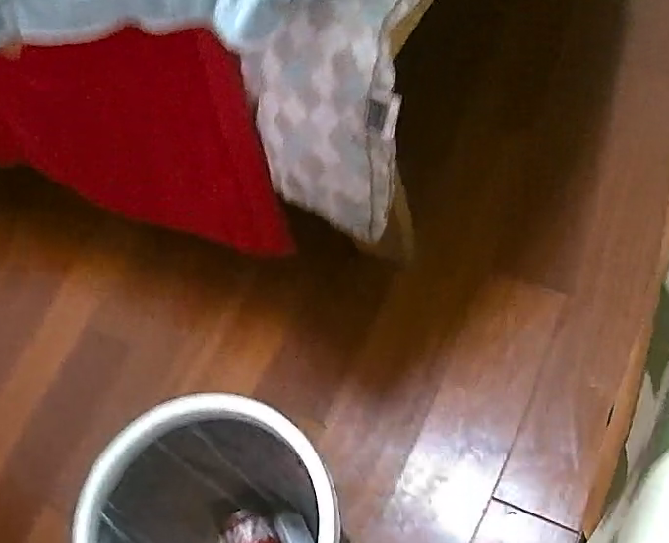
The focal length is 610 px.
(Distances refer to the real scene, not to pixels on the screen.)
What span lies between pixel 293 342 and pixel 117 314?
1.057ft

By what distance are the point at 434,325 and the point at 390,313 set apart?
2.54 inches

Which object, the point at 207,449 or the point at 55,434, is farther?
the point at 55,434

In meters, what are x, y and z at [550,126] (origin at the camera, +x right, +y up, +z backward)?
(0.367, 0.258, -0.971)

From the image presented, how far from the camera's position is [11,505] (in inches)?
31.18

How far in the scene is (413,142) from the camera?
1.013m

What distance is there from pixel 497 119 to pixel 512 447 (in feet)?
1.870

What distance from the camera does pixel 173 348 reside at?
88.5cm

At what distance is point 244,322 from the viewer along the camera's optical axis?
2.889ft

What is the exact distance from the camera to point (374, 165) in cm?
62.6

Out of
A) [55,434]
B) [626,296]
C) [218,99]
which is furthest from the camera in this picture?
[55,434]

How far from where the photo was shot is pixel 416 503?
2.201 ft

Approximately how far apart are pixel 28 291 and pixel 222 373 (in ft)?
1.604

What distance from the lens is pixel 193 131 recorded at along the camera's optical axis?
700 millimetres

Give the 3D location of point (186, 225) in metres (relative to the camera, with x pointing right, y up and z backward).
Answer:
(-0.215, 0.071, -0.881)

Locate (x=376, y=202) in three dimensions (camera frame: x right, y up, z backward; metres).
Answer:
(0.046, 0.076, -0.659)

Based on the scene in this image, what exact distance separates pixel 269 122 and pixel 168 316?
1.369 ft

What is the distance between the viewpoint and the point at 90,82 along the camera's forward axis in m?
0.707

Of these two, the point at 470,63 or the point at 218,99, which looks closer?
the point at 218,99

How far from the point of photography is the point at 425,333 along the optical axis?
80.0 centimetres

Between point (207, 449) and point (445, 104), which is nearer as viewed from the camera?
point (207, 449)

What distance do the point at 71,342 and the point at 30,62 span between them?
0.475 m

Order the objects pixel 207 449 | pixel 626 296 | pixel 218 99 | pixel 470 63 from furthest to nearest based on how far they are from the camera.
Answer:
1. pixel 470 63
2. pixel 626 296
3. pixel 218 99
4. pixel 207 449
